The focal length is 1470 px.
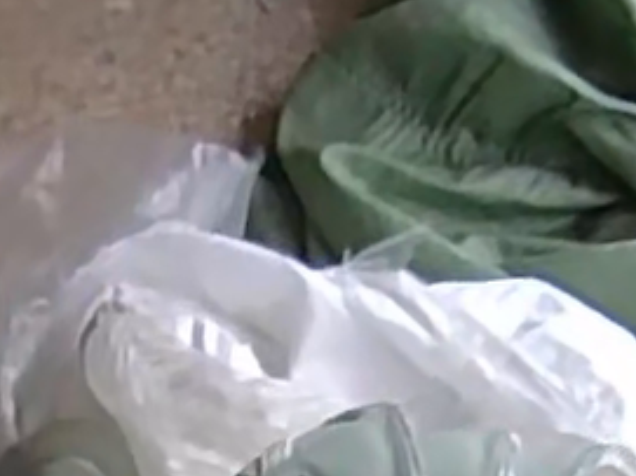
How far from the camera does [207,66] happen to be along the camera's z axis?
4.933ft

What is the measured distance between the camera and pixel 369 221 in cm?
118.1

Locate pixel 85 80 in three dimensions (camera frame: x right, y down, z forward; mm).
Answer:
(-230, -156, 1490)

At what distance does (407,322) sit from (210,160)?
0.221 meters

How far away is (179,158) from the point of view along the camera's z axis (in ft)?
3.551

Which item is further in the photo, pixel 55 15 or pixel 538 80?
pixel 55 15

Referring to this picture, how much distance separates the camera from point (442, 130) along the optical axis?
1.296 m

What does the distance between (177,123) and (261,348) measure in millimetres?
499

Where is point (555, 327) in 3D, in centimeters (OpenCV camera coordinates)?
(16.3, 6.1, 99.7)

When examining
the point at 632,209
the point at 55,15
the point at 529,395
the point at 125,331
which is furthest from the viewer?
the point at 55,15

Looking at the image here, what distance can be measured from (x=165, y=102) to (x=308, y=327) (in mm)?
555

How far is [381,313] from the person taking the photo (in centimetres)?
95.8

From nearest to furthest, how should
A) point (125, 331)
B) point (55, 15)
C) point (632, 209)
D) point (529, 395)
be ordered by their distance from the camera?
point (125, 331) → point (529, 395) → point (632, 209) → point (55, 15)

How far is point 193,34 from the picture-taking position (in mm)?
1554

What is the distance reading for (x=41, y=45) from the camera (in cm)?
153.5

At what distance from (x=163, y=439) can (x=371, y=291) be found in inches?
9.99

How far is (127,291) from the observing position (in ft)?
3.119

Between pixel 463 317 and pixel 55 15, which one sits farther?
pixel 55 15

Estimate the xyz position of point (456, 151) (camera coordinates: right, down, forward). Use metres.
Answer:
(0.122, -0.076, 1.286)

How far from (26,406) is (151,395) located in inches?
7.86

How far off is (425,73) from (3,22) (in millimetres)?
492

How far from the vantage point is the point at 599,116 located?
4.041 feet
